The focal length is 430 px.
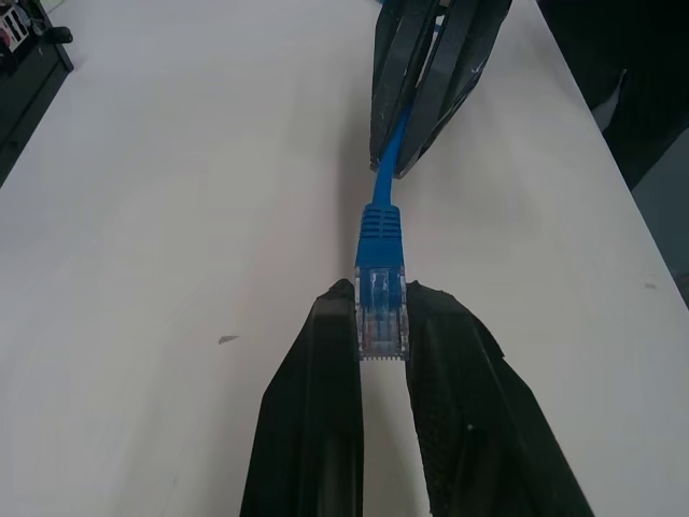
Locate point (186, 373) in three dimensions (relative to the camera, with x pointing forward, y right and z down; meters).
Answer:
(0.140, -0.052, 0.037)

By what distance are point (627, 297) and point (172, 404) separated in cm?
16.1

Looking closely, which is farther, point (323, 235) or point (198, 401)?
point (323, 235)

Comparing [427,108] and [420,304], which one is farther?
[427,108]

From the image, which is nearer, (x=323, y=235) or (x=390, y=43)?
(x=390, y=43)

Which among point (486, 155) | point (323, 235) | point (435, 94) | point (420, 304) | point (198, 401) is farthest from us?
point (486, 155)

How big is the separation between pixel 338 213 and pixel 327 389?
126 mm

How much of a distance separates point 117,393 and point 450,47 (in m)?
0.14

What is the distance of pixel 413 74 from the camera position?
11.9 cm

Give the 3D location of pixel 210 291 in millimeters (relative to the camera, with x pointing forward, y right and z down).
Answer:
(161, -51, 11)

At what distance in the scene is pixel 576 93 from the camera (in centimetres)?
23.8

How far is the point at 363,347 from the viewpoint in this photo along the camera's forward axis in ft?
0.30

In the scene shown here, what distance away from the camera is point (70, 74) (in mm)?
280

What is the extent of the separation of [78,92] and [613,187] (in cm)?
30.7

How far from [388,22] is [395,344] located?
0.293 ft

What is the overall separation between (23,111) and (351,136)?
183mm

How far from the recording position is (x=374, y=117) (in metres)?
0.12

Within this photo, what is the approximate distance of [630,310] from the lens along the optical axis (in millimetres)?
151

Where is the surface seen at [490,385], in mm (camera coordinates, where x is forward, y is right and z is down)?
(64, 22, 19)

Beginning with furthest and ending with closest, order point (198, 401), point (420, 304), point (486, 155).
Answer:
point (486, 155) → point (198, 401) → point (420, 304)

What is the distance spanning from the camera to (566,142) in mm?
211

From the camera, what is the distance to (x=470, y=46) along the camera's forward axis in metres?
0.12

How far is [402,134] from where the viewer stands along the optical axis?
118 mm
